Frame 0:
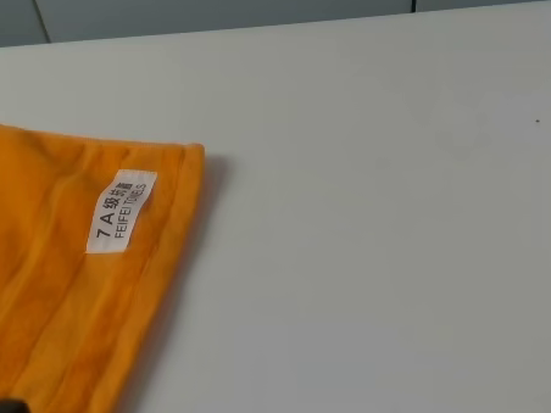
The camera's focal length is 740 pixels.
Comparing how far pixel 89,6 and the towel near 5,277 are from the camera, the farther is pixel 89,6.
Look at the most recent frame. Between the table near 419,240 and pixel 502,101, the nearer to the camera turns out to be the table near 419,240.
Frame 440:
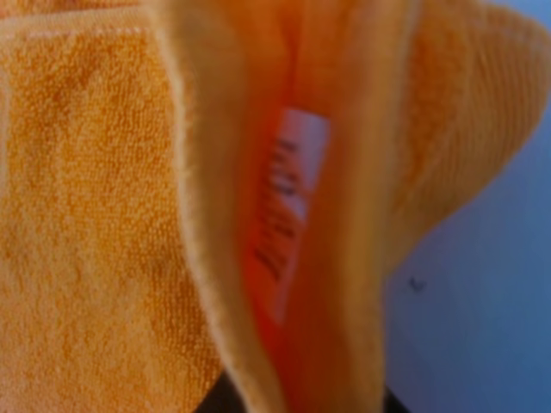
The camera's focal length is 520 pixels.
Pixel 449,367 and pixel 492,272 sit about 2.3 cm from each other.
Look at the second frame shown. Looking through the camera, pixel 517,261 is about 11.0 cm away.
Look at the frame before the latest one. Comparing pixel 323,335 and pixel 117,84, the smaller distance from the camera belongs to pixel 323,335.
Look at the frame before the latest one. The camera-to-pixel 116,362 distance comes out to 41.7 cm.
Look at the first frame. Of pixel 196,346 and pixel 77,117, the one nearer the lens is pixel 196,346.
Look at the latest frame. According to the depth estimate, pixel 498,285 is 11.2 cm from the camera.
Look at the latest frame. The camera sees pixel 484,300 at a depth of 11.3 cm.
